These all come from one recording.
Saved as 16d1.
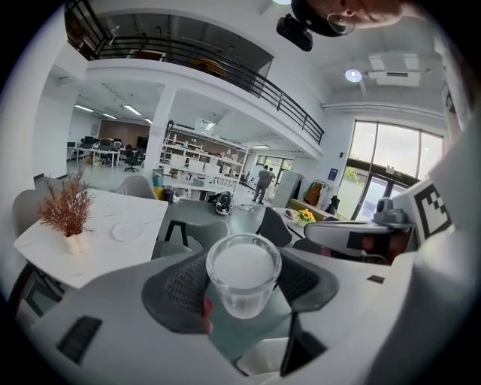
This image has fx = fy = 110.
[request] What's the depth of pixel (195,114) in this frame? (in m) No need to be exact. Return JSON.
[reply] {"answer_m": 3.4}
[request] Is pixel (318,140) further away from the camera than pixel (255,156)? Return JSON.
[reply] {"answer": false}
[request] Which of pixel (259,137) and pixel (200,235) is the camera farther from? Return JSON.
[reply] {"answer": "pixel (259,137)"}
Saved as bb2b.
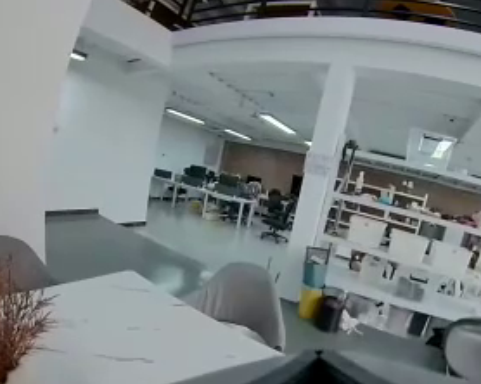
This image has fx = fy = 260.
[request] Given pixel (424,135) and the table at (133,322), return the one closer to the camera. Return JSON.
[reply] {"answer": "table at (133,322)"}
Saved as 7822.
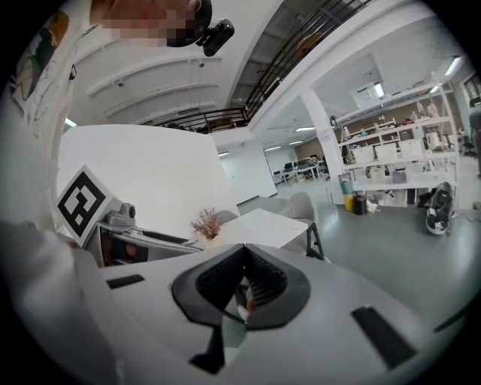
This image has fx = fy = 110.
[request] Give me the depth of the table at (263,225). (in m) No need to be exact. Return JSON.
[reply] {"answer_m": 0.8}
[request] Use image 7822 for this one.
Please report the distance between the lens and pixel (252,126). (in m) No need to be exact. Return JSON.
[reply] {"answer_m": 3.4}
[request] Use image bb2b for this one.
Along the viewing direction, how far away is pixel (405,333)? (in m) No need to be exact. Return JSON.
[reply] {"answer_m": 2.0}
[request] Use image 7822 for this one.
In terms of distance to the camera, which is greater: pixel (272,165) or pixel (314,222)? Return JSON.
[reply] {"answer": "pixel (272,165)"}
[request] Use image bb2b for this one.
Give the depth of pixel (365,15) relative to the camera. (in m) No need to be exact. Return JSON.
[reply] {"answer_m": 2.3}
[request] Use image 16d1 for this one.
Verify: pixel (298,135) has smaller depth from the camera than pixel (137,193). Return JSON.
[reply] {"answer": false}
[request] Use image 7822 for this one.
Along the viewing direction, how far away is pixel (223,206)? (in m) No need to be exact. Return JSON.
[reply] {"answer_m": 1.9}
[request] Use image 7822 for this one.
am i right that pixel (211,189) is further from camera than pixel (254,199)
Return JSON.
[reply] {"answer": false}
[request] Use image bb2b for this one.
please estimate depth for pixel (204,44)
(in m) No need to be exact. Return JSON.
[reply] {"answer_m": 3.1}
